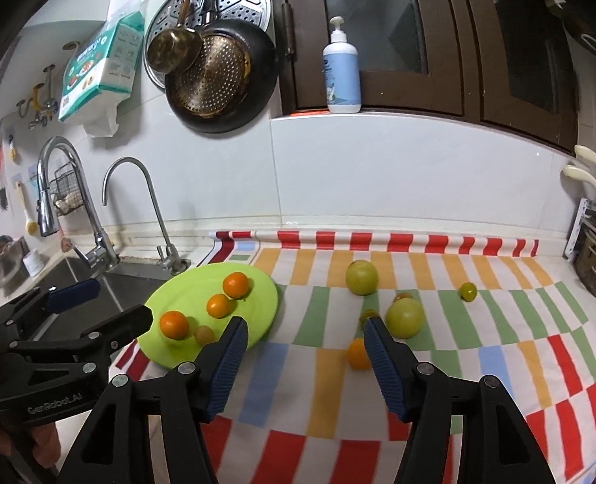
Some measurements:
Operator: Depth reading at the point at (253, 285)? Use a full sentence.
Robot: The distance between the camera and the point at (253, 285) comes out to 37 centimetres.
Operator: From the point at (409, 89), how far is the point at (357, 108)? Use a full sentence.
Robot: A string stretched from the point at (409, 89) to the point at (357, 108) would measure 13 centimetres.
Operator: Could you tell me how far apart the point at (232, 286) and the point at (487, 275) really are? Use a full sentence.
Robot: The direct distance between the point at (232, 286) and the point at (487, 275) works out to 43 centimetres.
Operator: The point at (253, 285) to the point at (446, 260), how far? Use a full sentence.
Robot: The actual distance between the point at (253, 285) and the point at (446, 260) is close to 35 centimetres.
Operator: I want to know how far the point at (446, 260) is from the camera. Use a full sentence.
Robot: From the lens, the point at (446, 260) is about 39 centimetres away.
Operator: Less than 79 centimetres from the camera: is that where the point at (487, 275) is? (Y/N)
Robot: Y
